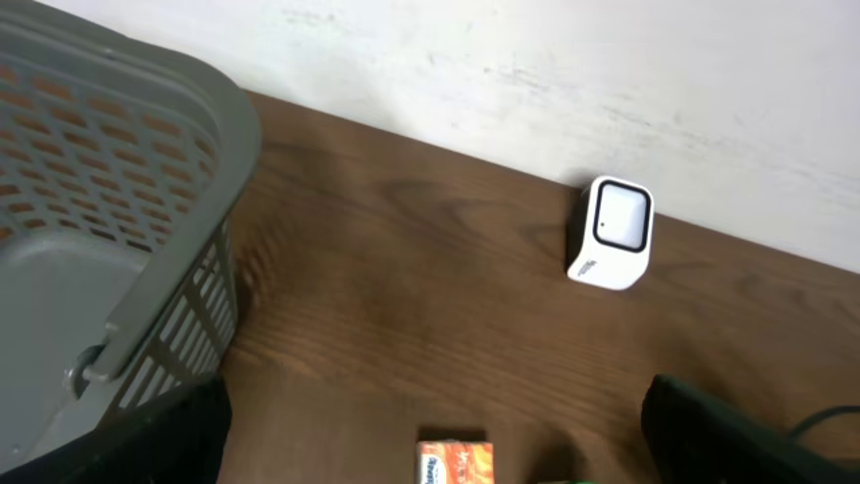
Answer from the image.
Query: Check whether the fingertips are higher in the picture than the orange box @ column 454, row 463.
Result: yes
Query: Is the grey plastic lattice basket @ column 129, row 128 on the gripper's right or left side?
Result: left
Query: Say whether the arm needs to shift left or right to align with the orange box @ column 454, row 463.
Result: right
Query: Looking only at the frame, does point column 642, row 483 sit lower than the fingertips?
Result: yes
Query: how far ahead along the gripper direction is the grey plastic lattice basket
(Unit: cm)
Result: about 22.3 cm
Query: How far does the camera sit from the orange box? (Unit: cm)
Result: about 40.4 cm
